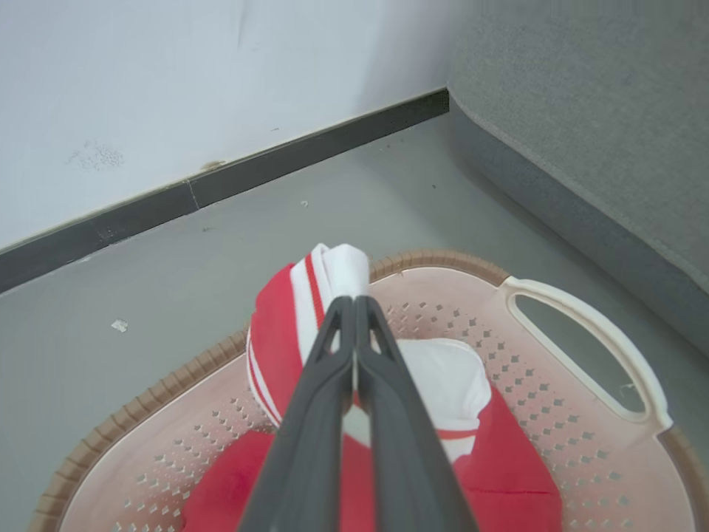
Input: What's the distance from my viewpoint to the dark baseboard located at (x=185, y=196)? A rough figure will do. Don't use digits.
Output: forty-two centimetres
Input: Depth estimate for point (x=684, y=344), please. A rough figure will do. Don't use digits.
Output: thirty-seven centimetres
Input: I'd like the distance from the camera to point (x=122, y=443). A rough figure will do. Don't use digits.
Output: seventeen centimetres
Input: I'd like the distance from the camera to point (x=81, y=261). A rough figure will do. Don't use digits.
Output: thirty-nine centimetres
